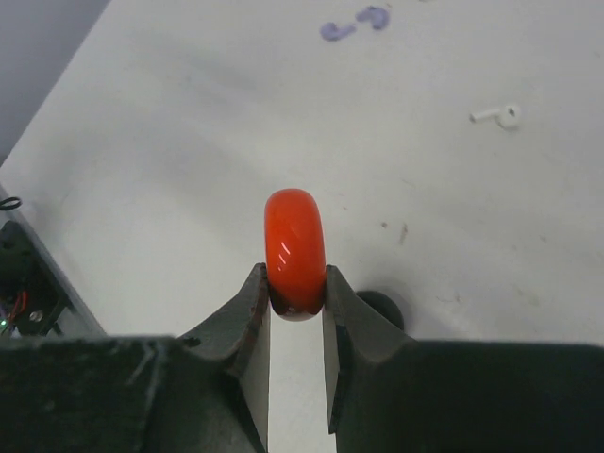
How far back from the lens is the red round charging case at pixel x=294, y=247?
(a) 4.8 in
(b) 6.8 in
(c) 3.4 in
a

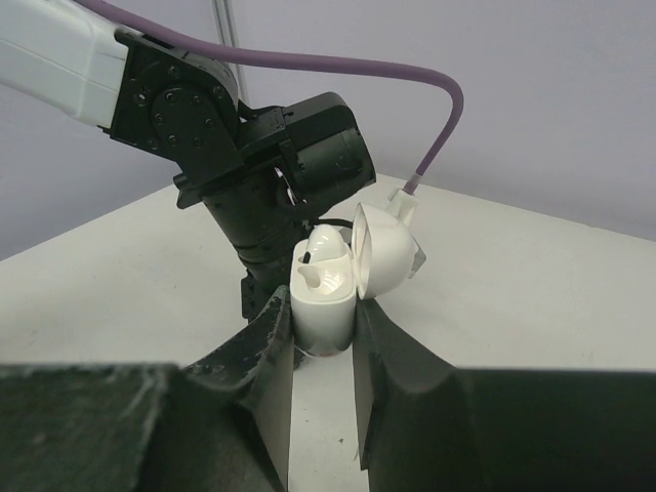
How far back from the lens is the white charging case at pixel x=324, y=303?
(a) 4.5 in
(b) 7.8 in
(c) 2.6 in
a

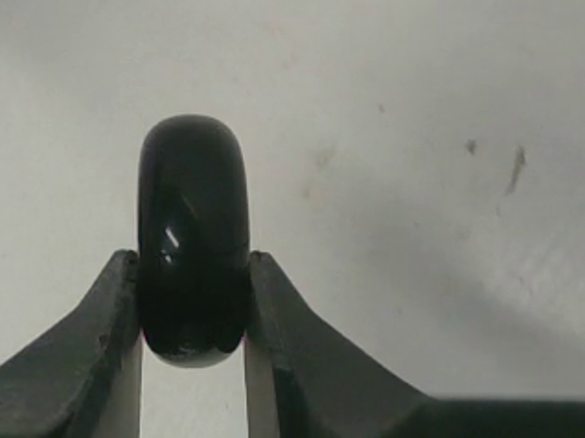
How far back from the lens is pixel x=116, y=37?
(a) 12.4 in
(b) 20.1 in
a

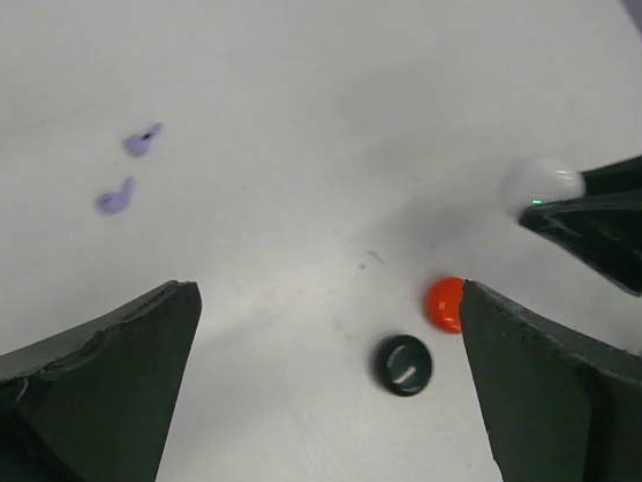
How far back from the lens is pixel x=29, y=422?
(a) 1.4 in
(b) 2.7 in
b

